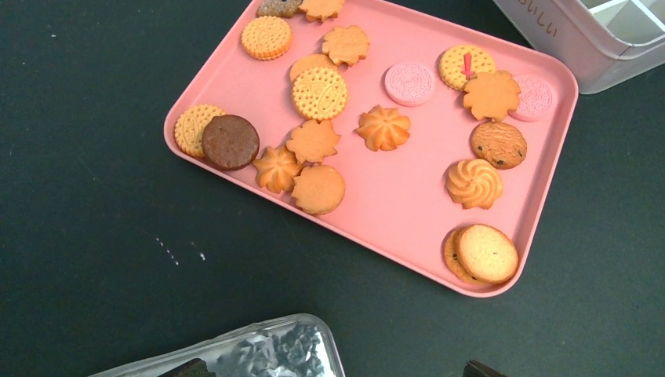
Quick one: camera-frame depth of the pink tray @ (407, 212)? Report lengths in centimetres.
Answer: 26.1
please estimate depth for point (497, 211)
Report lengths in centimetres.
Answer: 25.7
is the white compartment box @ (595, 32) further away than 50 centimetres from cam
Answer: No
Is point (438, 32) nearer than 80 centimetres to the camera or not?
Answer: Yes
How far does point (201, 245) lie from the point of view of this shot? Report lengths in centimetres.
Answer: 26.4
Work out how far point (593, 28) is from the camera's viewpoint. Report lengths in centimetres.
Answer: 25.4
